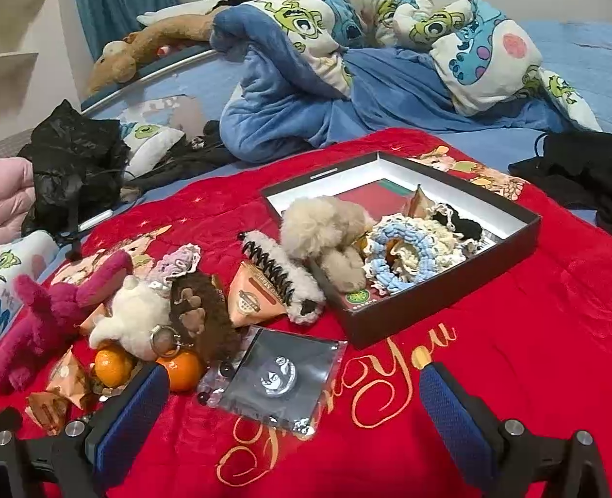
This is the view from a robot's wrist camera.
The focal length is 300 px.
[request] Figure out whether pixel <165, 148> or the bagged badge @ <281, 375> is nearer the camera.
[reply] bagged badge @ <281, 375>
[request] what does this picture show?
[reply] a robot gripper's view of a bed with a red blanket, where small plush toys, oranges, wrapped snacks and an open box of soft accessories are laid out.
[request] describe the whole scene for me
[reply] a bed is covered with a red blanket that has gold lettering and floral patterns on it, and a bunch of small items are spread on top, including plush toys, little oranges, wrapped snacks and a clear packet. an open box with a dark outside and white inside holds a fluffy beige item and some scrunchies. behind it there's a rumpled blue blanket with cartoon prints, a black bag and a brown plush toy, and two gripper jaws show at the bottom.
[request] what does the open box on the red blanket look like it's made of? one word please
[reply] cardboard
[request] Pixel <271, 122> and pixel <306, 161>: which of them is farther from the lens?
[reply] pixel <271, 122>
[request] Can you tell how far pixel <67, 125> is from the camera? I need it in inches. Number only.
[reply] 34.6
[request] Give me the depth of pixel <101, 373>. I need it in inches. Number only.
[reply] 7.5
